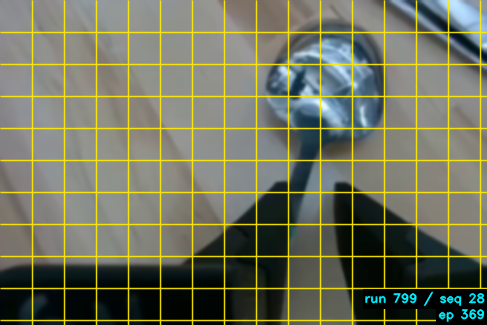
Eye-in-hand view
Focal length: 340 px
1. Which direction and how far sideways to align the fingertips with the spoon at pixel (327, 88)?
0.004 m right.
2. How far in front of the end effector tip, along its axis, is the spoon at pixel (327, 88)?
0.008 m.
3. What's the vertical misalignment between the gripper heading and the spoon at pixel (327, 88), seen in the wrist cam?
0.034 m up.
